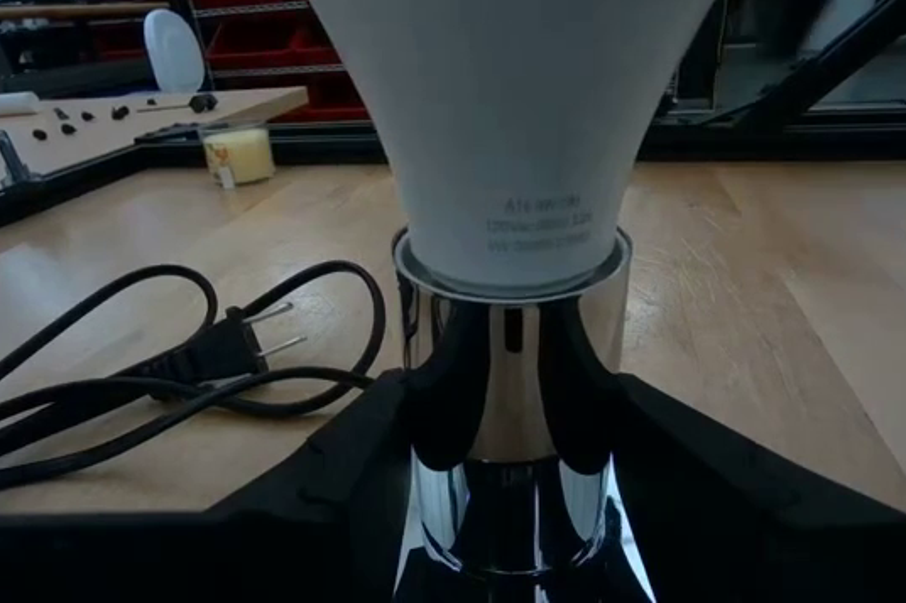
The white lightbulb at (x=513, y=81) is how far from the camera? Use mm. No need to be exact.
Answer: About 62 millimeters.
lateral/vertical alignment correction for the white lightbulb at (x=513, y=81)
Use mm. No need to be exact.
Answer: About 4 millimeters left and 58 millimeters up.
